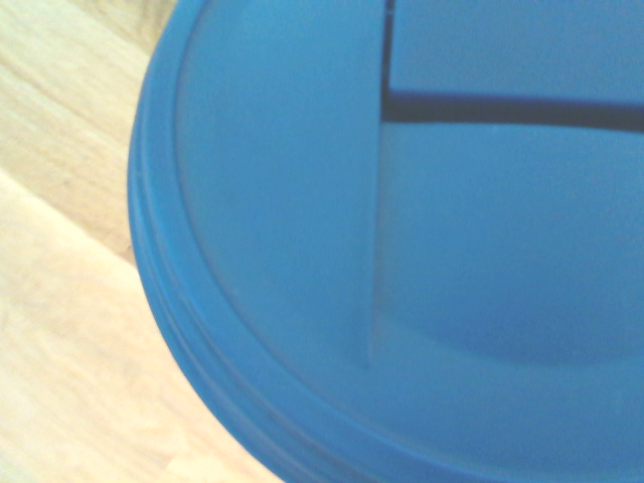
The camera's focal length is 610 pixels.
Give me the range from the camera to the spot at (1, 435).
26.5 centimeters
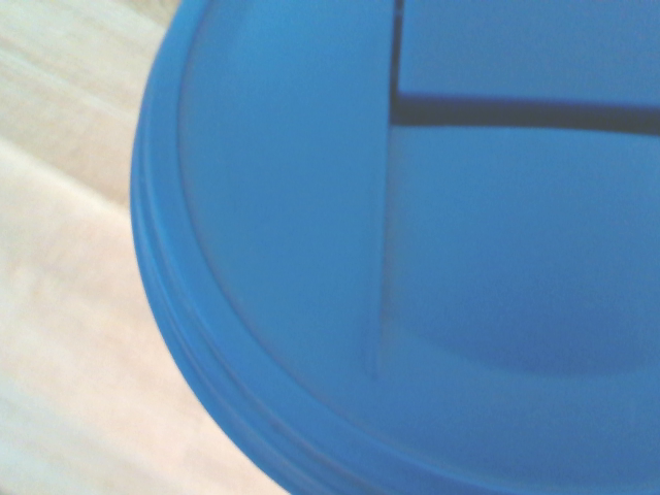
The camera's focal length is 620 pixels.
Give me the range from the camera to the spot at (75, 65).
29.7 centimeters
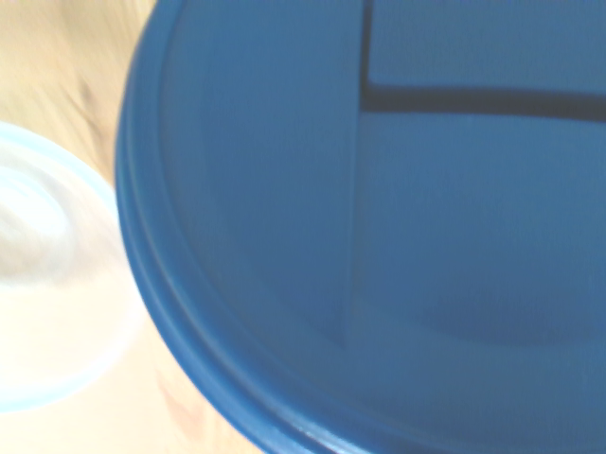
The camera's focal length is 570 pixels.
Give me the range from the camera to the spot at (51, 78).
34.3 centimeters
